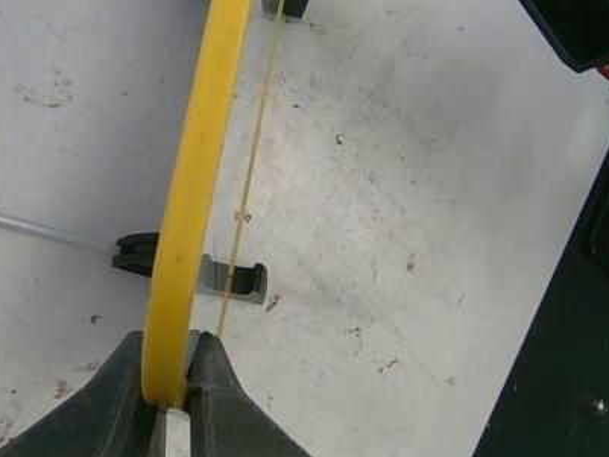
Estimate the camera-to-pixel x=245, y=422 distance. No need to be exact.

9 centimetres.

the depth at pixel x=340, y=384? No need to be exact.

34 centimetres.

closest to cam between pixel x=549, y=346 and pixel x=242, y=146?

Pixel x=242, y=146.

